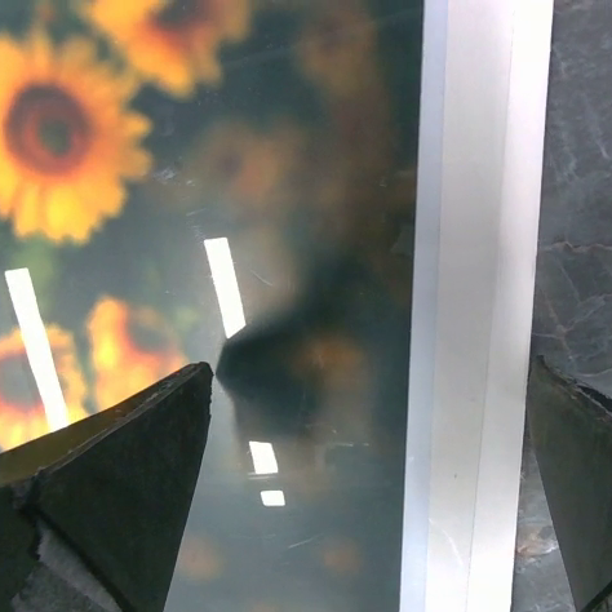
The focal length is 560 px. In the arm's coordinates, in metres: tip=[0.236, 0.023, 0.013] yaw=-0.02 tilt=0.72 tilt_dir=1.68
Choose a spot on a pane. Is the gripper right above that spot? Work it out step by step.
Pane: pixel (123, 164)
Going straight down, the gripper lands at: (370, 368)
Offset right in the image ≈ -0.067 m
Offset up in the image ≈ 0.056 m
Image right, in the arm's axes = (cos(yaw), sin(yaw)) = (cos(-0.02), sin(-0.02)) = (1.000, -0.020)
Image up, in the arm's axes = (-sin(yaw), cos(yaw)) = (0.020, 1.000)
Move = offset right × image right + offset up × image up = -0.067 × (1.000, -0.020) + 0.056 × (0.020, 1.000) = (-0.066, 0.057) m
Target = tip + move = (0.236, 0.023) + (-0.066, 0.057) = (0.170, 0.080) m
Length of the move = √((-0.066)² + 0.057²) = 0.087 m
Lined up (within 0.02 m)? 0.087 ≥ 0.02, so no
